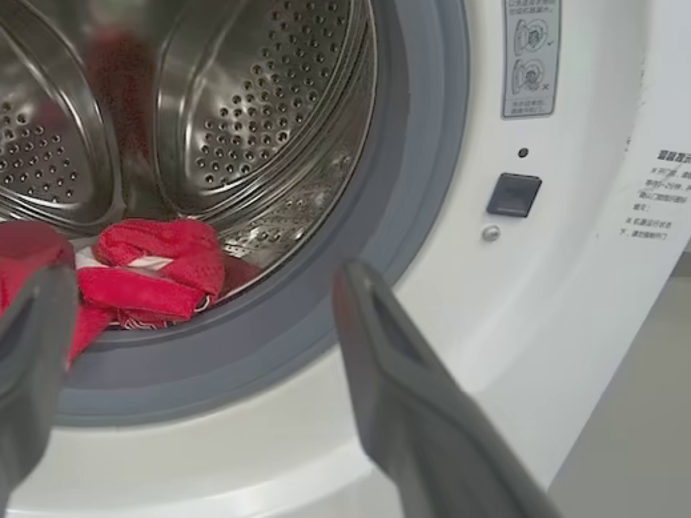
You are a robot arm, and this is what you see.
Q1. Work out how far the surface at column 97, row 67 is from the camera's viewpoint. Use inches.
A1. ~22.6 in

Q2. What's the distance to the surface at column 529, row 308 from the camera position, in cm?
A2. ~36.9 cm

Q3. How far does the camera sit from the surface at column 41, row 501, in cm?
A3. ~35.9 cm

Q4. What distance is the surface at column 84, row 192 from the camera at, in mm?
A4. ~640 mm

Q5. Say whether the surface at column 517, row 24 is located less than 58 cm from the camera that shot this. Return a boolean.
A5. True

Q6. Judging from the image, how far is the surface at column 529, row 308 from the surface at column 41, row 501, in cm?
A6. ~29.4 cm

